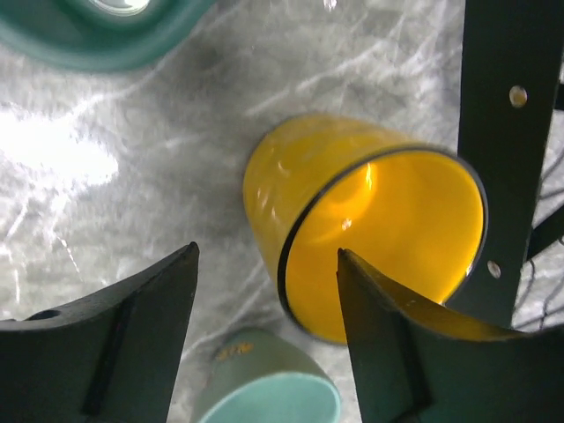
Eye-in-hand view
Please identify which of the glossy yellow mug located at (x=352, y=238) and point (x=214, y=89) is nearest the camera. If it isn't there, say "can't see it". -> point (x=214, y=89)
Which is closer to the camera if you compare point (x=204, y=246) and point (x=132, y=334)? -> point (x=132, y=334)
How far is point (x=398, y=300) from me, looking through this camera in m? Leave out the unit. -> 0.089
